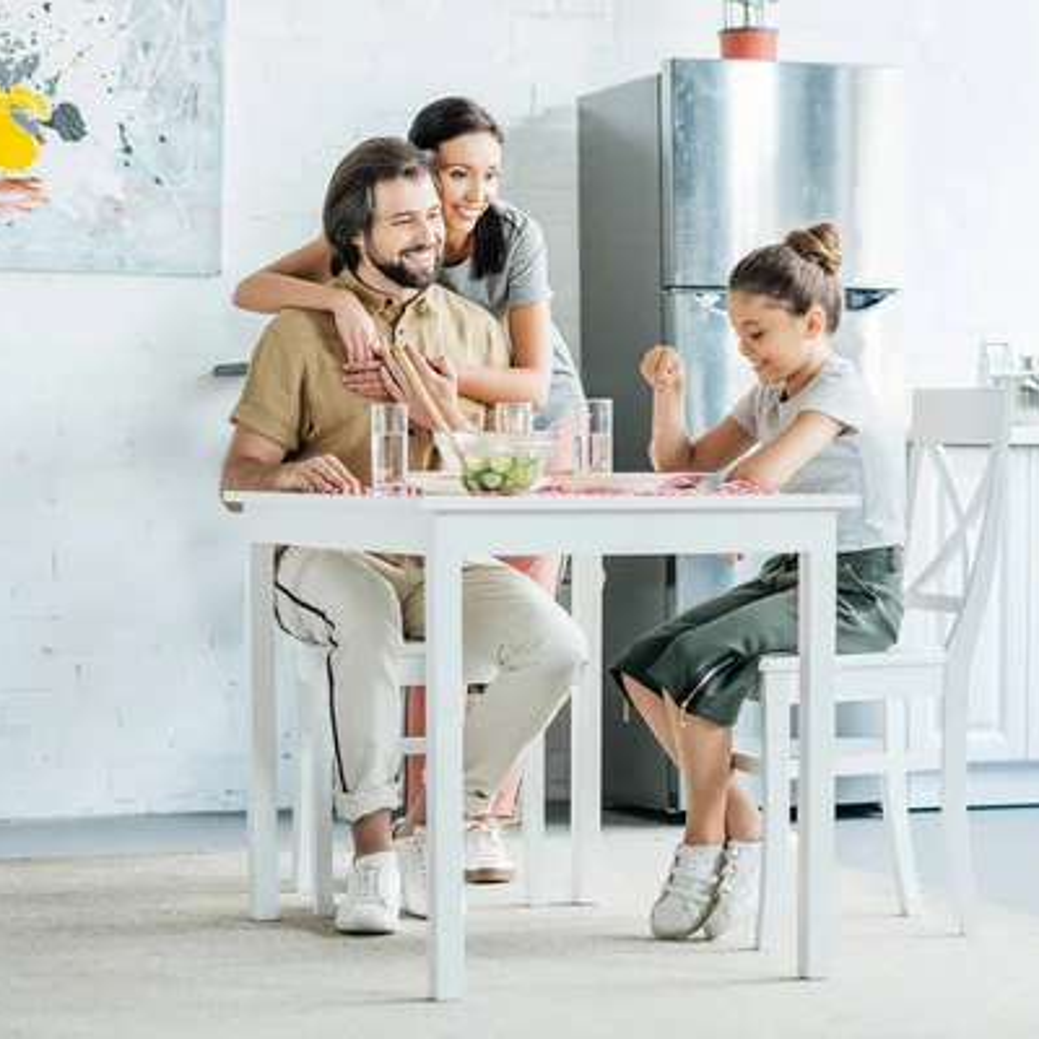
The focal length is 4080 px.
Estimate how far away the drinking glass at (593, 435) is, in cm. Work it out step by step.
Edge pixels: (597, 397), (595, 473)
Actual size ~ 10.7 cm
Size in pixels = sqrt((597 - 595)**2 + (473 - 397)**2) = 76 px
Depth = focal length * actual size / size in pixels = 4080 * 10.7 / 76 = 574.4 cm
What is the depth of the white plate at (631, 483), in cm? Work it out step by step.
Edge pixels: (542, 484), (698, 483)
Actual size ~ 21.0 cm
Size in pixels = sqrt((698 - 542)**2 + (484 - 483)**2) = 156 px
Depth = focal length * actual size / size in pixels = 4080 * 21.0 / 156 = 549.2 cm
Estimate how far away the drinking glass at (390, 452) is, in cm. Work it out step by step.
Edge pixels: (389, 402), (389, 490)
Actual size ~ 11.8 cm
Size in pixels = 490 - 402 = 88 px
Depth = focal length * actual size / size in pixels = 4080 * 11.8 / 88 = 547.1 cm
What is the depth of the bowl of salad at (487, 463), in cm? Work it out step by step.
Edge pixels: (436, 441), (554, 443)
Actual size ~ 15.2 cm
Size in pixels = sqrt((554 - 436)**2 + (443 - 441)**2) = 118 px
Depth = focal length * actual size / size in pixels = 4080 * 15.2 / 118 = 525.6 cm
